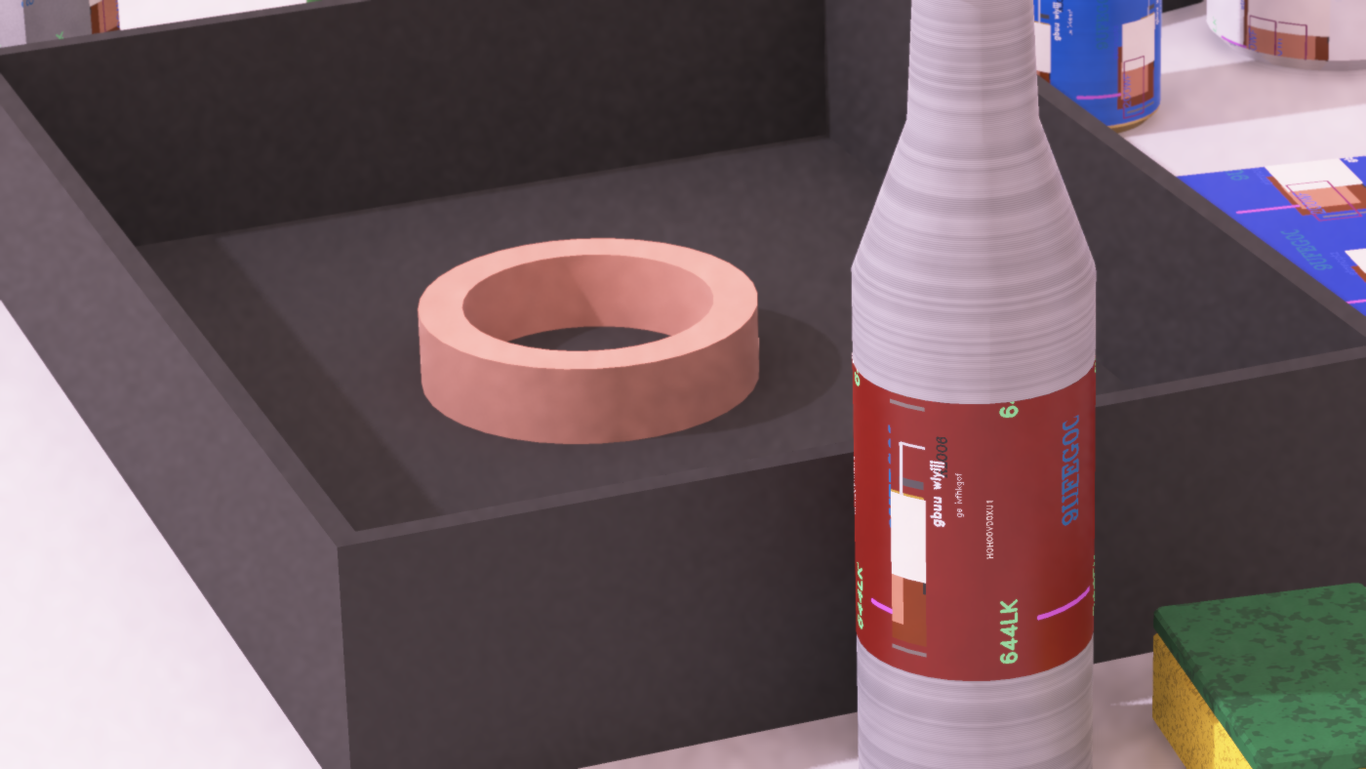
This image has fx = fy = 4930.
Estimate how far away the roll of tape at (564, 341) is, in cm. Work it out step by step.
Physical size ≈ 10.1 cm
Edge pixels: (420, 346), (757, 336)
Size in the image = sqrt((757 - 420)^2 + (346 - 336)^2) = 337 px
Distance = focal length * physical size / size in the image = 4930 * 10.1 / 337 = 147.8 cm
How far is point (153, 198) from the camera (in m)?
1.599
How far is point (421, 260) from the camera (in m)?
1.585
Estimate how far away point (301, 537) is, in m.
1.252
